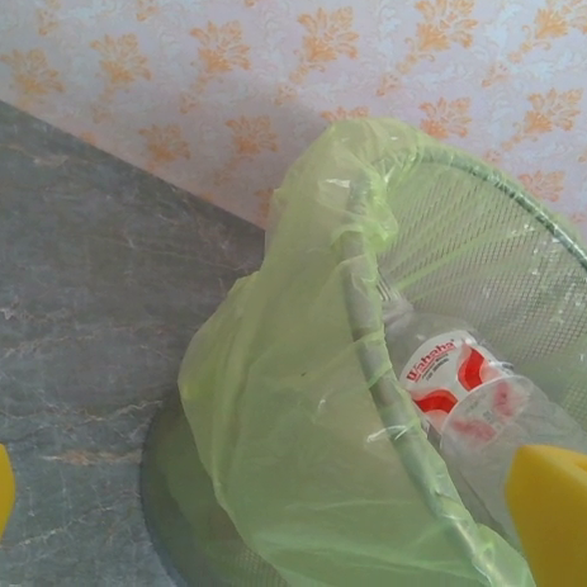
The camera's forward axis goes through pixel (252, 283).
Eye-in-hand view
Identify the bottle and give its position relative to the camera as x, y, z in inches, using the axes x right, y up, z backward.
(5.2, -2.8, -11.1)

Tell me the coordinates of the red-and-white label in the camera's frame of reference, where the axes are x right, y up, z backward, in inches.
(4.7, -1.9, -11.8)

